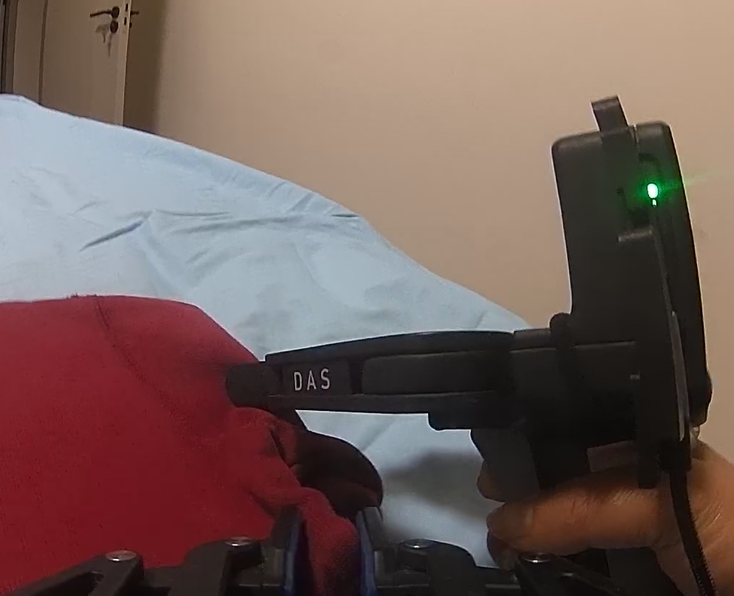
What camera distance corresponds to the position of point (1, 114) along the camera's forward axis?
95.9 cm

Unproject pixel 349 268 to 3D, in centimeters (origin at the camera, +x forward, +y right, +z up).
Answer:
(43.4, -1.4, 2.3)

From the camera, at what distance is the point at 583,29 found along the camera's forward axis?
1.106 m

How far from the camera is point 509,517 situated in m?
0.156

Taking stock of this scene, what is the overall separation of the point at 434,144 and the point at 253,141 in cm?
80.0

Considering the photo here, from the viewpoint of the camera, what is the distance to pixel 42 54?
2339 millimetres

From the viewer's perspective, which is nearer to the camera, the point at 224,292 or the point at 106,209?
the point at 224,292

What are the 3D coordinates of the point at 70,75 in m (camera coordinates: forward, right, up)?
(2.149, -1.357, 1.119)

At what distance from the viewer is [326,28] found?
1.629 metres

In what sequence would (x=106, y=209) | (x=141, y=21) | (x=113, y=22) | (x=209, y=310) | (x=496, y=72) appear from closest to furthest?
(x=209, y=310), (x=106, y=209), (x=496, y=72), (x=113, y=22), (x=141, y=21)

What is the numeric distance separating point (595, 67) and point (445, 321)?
106.0cm

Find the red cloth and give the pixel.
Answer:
(19, 456)

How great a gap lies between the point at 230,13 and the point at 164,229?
72.75 inches

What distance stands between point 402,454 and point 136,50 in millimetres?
2759

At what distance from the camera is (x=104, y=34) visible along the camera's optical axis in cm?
190.9

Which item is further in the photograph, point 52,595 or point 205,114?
point 205,114

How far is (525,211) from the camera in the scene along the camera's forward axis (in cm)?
135.5

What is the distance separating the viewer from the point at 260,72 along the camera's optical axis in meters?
1.877
